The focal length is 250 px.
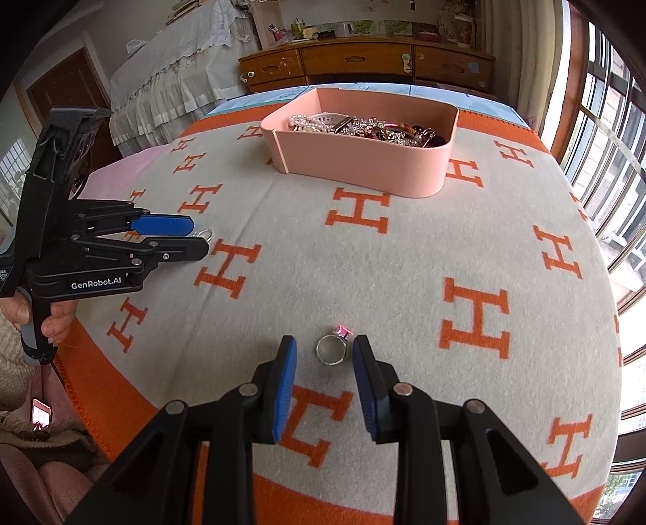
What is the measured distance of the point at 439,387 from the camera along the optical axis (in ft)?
0.36

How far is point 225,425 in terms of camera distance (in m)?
0.06

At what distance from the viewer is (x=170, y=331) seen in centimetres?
15.3

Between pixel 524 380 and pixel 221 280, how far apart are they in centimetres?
21.0

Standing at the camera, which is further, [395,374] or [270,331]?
[270,331]

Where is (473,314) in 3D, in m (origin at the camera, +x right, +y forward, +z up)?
(0.088, 0.125, -0.021)

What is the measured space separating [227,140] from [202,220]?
180mm

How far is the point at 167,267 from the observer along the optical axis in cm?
18.7

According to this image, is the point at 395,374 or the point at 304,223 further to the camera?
the point at 304,223

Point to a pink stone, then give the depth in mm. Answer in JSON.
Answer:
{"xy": [334, 346], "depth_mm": 131}

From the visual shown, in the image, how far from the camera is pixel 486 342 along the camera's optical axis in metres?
0.12

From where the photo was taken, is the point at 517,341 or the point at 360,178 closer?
the point at 517,341

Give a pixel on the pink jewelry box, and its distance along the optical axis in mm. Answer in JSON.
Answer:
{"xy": [363, 161], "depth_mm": 172}

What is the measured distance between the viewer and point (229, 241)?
0.19 metres

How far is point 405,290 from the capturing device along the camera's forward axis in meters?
0.14

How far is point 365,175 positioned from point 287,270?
0.320 ft

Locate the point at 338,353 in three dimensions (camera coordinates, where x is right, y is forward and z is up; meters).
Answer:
(0.008, 0.129, -0.041)

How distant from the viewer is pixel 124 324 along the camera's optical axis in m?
0.17

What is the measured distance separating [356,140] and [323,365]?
15.1 cm
